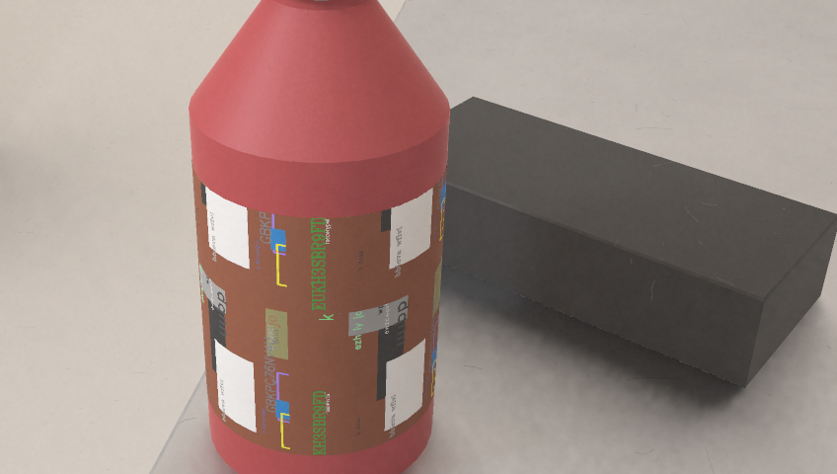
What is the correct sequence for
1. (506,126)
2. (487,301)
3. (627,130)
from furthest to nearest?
(627,130) → (506,126) → (487,301)

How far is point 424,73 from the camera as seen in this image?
0.310 meters

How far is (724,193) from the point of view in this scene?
0.433 m

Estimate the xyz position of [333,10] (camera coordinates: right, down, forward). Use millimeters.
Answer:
(-21, -55, 289)

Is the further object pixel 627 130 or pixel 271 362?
pixel 627 130

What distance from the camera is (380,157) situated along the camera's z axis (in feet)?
0.951

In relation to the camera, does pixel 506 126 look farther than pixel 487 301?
Yes

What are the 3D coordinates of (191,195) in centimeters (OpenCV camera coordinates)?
(-37.8, -7.0, 198.7)

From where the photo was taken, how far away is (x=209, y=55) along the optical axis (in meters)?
2.508

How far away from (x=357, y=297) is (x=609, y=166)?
170 millimetres

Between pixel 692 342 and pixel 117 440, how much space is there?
1170mm

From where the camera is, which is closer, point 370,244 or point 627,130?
point 370,244

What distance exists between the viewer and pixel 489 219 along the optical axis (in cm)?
42.7

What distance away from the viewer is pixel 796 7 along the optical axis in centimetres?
71.7

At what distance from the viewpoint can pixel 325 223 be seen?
0.966ft

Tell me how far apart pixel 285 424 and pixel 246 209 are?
0.217 feet

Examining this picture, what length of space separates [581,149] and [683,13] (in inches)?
10.89

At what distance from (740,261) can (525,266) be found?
0.248 ft

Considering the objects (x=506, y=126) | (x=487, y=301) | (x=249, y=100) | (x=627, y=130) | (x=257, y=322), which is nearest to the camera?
(x=249, y=100)

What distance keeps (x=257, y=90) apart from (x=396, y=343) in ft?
0.261

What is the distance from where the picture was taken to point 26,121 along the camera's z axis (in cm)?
220.2

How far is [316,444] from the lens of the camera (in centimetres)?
33.0

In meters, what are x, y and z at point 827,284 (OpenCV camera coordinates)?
(0.154, 0.018, 0.448)
